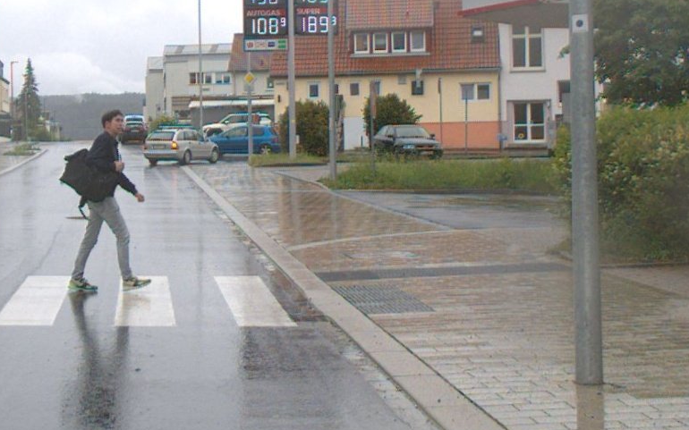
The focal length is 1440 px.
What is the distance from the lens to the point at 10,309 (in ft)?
40.7

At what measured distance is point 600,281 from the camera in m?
16.5

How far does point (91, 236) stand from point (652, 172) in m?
6.34

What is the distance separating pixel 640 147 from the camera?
55.0ft

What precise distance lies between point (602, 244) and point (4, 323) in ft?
23.7

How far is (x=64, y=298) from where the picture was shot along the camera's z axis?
13486mm

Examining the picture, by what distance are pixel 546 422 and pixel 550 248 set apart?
8985 mm

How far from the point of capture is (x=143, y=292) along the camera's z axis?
45.3 feet

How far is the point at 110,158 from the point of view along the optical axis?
1393 centimetres

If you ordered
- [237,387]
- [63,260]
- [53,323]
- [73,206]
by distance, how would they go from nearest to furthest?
[237,387] → [53,323] → [73,206] → [63,260]

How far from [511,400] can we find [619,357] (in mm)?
8930

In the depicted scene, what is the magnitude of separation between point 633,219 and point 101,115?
6.22 m

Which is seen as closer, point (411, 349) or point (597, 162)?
point (411, 349)

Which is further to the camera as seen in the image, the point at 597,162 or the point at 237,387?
the point at 597,162

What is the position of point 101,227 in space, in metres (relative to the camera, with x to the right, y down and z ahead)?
(-2.41, 0.13, 14.23)

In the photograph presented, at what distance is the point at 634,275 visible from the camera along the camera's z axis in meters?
14.6

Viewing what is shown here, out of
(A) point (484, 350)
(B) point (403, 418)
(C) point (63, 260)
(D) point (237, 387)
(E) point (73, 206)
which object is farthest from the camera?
(C) point (63, 260)

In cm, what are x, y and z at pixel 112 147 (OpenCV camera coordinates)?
(-227, -63, 1403)

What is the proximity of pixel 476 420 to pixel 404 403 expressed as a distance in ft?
1.38

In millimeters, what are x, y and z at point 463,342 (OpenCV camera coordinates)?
(830, 860, 10468)

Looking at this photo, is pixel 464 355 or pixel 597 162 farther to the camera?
pixel 597 162

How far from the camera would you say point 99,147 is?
13.9 meters

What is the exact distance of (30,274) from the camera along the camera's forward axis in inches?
593
